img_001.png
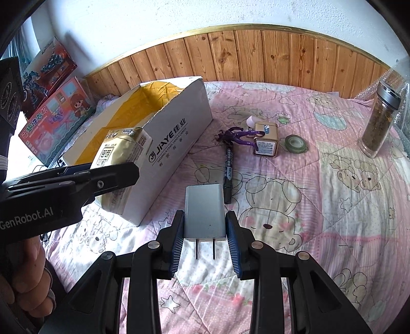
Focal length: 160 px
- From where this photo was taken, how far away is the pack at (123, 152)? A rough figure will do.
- About 112 millimetres.
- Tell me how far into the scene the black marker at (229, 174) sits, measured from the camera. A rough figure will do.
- About 264 millimetres.
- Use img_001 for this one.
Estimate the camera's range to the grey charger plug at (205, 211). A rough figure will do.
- About 111 millimetres.
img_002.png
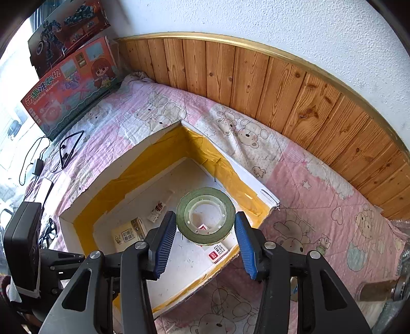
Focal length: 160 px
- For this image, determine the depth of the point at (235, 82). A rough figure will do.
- About 382 millimetres.
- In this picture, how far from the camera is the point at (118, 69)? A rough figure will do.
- About 567 millimetres.
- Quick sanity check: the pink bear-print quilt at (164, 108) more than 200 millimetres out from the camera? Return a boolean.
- True
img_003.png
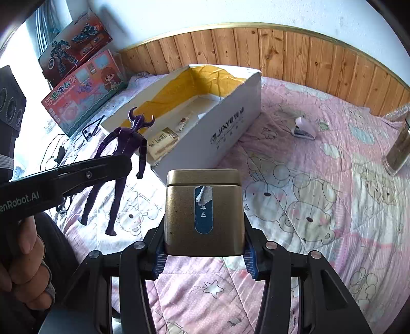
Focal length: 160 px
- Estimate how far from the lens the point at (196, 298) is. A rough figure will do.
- About 176 millimetres.
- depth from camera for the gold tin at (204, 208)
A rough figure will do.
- About 84 millimetres.
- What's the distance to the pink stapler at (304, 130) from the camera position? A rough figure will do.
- About 285 millimetres.
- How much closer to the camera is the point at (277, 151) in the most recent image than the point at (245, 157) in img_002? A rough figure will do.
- 81 millimetres.
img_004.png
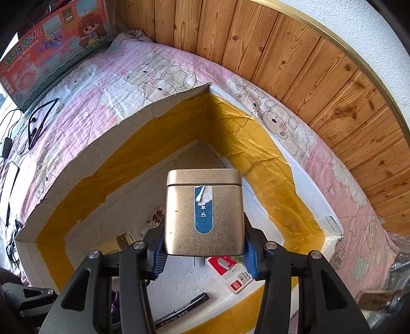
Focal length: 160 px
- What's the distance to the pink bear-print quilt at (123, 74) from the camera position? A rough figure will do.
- About 302 millimetres.
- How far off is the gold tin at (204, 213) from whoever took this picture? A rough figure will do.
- About 84 millimetres.
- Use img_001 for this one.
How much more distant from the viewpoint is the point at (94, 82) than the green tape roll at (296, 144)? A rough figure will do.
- About 360 millimetres.
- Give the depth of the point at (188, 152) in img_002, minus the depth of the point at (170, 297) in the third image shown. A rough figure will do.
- 168 millimetres.
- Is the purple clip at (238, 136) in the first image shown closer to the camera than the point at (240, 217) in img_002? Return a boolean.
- False
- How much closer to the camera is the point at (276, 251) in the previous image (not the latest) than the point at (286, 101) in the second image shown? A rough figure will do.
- 261 millimetres.
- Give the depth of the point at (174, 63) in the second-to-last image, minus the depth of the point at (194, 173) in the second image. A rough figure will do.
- 255 millimetres.
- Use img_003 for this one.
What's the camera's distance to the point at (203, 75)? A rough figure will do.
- About 380 millimetres.
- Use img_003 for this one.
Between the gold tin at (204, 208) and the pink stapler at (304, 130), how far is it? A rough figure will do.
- About 317 millimetres.
